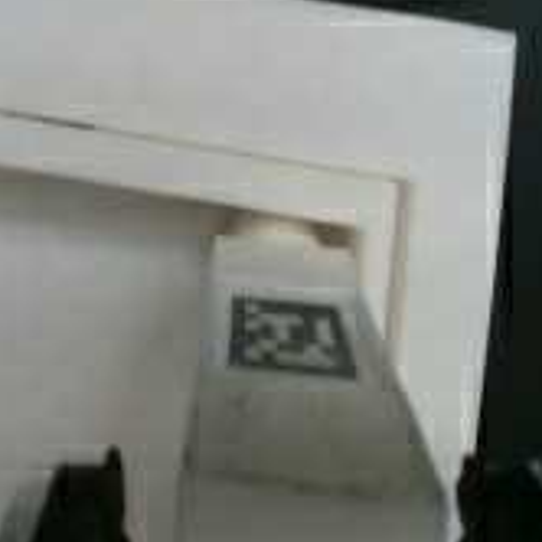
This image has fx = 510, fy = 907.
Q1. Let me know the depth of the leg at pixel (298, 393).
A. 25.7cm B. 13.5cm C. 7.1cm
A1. C. 7.1cm

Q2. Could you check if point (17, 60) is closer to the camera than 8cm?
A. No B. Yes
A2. A. No

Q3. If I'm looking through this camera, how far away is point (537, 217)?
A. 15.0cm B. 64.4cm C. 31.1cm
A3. A. 15.0cm

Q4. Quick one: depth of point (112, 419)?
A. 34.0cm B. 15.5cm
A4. B. 15.5cm

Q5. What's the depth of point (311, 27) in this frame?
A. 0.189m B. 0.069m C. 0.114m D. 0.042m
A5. C. 0.114m

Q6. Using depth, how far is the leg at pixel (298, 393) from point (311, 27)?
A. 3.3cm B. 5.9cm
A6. B. 5.9cm

